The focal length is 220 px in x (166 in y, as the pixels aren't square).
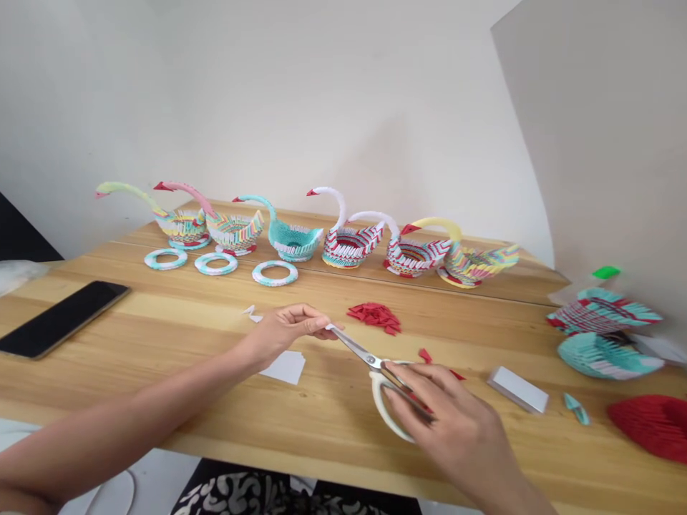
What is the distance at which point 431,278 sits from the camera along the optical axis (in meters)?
0.657

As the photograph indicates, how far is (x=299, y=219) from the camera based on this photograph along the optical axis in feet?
2.735

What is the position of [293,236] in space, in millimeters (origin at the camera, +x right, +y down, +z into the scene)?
(-128, -73, 563)

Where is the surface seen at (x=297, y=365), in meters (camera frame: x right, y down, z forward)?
(-0.065, 0.201, 0.309)

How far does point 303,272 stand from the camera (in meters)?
0.538

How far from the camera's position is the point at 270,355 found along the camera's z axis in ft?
0.802

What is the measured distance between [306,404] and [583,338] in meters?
0.489

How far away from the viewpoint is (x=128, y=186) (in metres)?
0.406

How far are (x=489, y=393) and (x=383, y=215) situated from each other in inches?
16.49

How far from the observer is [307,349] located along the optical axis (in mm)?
340

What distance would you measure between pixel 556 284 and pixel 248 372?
840 mm

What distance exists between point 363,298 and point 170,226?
0.474 m

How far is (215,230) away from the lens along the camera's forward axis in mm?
468

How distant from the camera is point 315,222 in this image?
85.1 centimetres

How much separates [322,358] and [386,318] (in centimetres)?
15.5

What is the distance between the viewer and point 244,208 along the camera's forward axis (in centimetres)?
54.8

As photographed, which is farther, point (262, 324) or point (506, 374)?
point (506, 374)

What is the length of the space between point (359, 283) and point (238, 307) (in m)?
0.279

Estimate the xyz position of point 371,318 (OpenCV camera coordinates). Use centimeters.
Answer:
(4.8, 14.8, 43.0)
